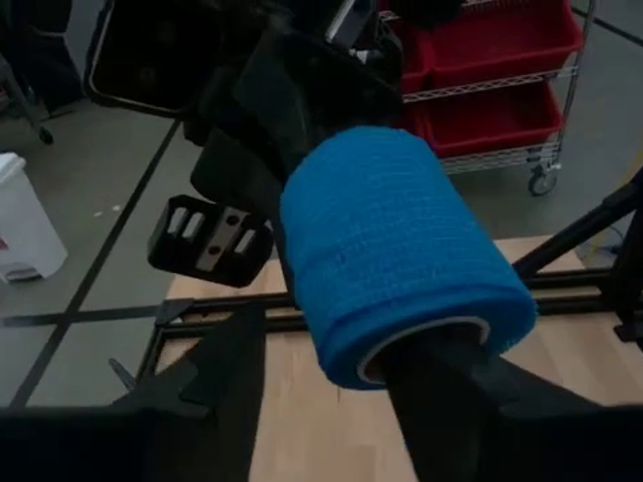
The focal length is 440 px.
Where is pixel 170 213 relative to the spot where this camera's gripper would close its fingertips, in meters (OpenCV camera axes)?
(-0.071, -0.033, 0.085)

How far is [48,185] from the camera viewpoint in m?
2.856

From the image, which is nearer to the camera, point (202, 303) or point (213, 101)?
point (213, 101)

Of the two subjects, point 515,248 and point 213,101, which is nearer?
point 213,101

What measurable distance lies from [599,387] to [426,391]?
63.5 centimetres

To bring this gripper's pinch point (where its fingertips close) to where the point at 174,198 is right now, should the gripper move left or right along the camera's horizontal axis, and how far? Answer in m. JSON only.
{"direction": "left", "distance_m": 0.069}

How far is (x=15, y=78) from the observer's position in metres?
3.165

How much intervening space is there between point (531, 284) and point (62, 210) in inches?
106.37

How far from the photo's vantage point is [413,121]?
1976 mm

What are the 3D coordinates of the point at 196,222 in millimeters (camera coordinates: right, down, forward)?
(-59, -9, 201)

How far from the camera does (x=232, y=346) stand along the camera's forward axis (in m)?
0.076

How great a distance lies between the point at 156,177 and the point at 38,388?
1.554 metres

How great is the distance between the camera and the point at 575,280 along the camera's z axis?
2.336 ft

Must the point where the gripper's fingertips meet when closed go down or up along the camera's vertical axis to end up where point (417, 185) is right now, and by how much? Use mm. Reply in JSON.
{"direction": "up", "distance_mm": 32}

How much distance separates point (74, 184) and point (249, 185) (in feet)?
10.426

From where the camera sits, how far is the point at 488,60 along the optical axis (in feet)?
5.842

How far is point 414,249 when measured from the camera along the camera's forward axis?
83mm

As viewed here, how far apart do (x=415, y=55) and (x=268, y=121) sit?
6.234 ft

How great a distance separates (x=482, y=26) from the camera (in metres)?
1.916

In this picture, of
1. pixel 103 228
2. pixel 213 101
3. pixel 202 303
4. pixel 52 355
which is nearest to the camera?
pixel 213 101

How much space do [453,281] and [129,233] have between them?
248.5 cm

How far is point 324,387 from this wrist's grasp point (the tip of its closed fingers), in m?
0.554

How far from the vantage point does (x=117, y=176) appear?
2.855 m

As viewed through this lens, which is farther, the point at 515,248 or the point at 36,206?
the point at 36,206

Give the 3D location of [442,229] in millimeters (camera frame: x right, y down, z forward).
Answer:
(23, -2, 86)

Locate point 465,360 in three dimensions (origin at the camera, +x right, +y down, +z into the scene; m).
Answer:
(0.024, 0.020, 0.074)

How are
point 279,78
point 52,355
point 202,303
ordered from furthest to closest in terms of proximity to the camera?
point 52,355
point 202,303
point 279,78
